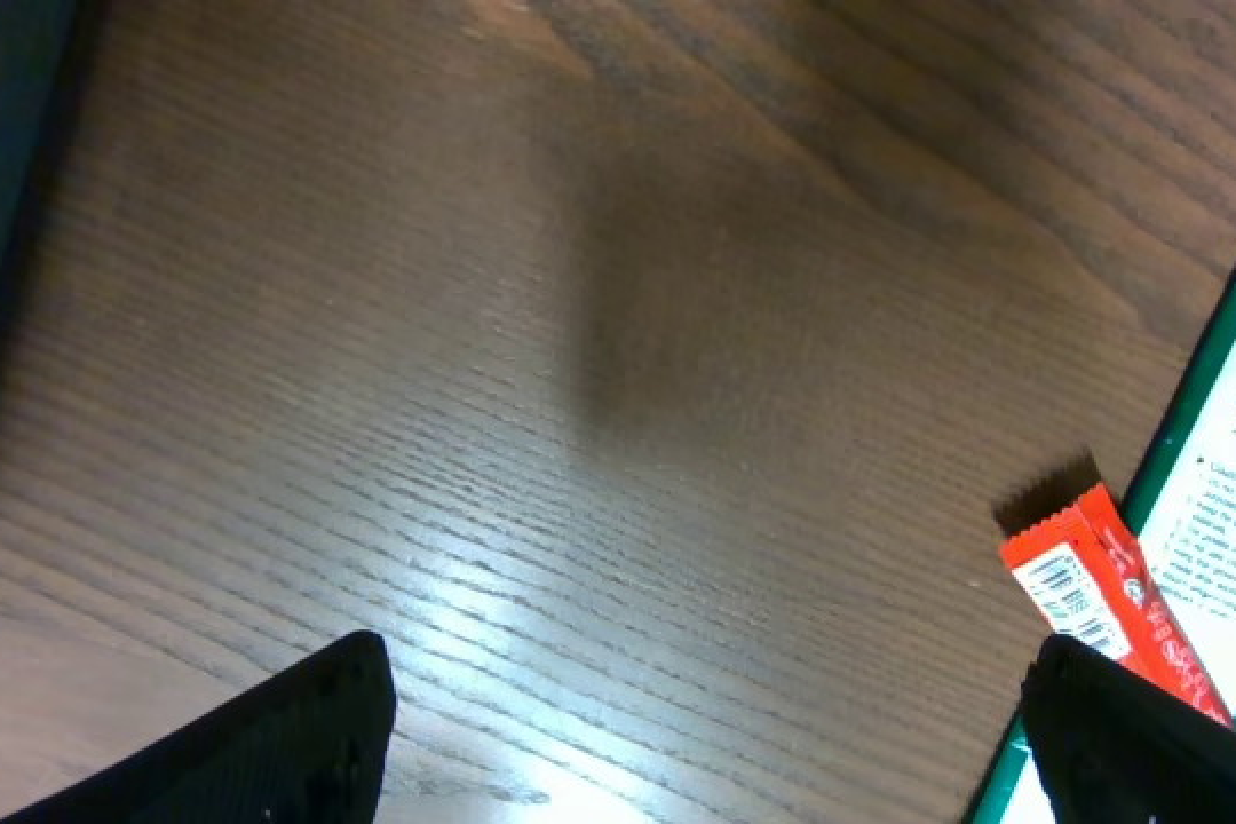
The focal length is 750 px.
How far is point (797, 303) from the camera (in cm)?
19.6
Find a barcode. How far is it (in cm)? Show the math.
Pixel: (1056, 582)
Edges: (1051, 626), (1099, 591)
Apparent size = sqrt((1099 - 1051)^2 + (626 - 591)^2) = 59 px
True size ≈ 1.5 cm
Depth = focal length * true size / apparent size = 750 * 1.5 / 59 = 19.1 cm
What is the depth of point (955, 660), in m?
0.21
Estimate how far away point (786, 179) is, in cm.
19.3
